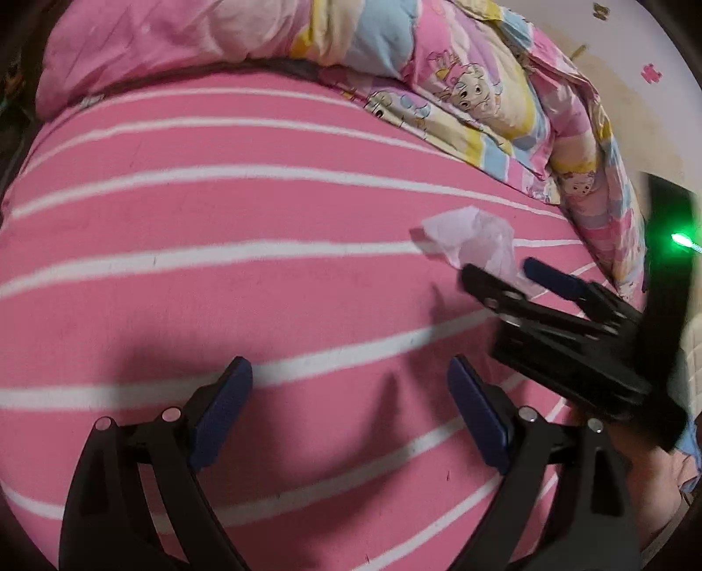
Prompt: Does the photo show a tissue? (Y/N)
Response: Y

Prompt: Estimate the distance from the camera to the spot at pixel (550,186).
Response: about 0.439 m

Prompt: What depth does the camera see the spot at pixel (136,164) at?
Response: about 0.128 m

